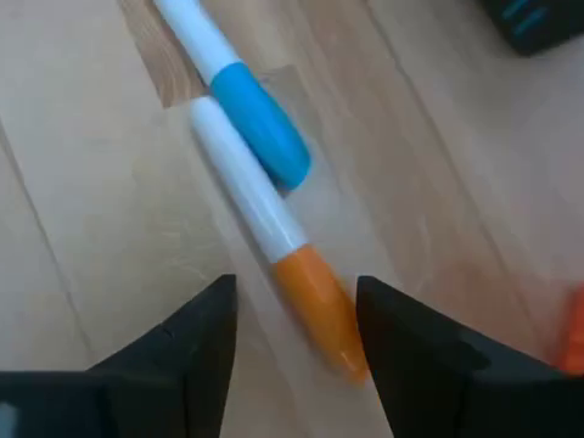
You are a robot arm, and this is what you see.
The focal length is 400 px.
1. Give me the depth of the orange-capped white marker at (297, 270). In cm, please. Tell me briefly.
The camera sees the orange-capped white marker at (297, 270) at a depth of 10.5cm.
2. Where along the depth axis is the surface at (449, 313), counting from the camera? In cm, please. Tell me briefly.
Relative to the camera, the surface at (449, 313) sits at a depth of 12.2cm.
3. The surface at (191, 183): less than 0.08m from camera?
No.
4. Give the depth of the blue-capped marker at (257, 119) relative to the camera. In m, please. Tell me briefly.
Looking through the camera, the blue-capped marker at (257, 119) is about 0.107m away.
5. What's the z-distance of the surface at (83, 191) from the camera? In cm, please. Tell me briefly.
Seen from the camera, the surface at (83, 191) lies at a depth of 10.4cm.
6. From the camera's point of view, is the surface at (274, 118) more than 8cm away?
Yes.
